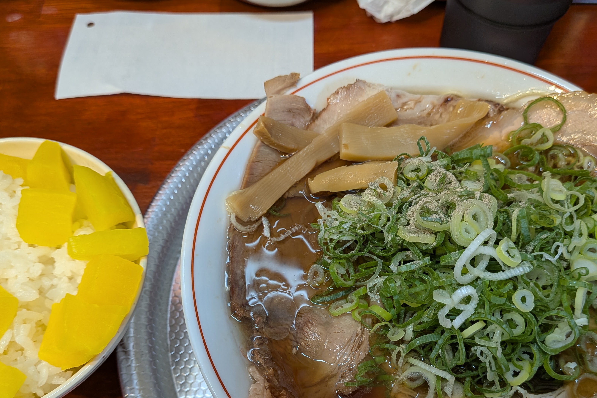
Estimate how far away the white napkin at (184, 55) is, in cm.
34.4
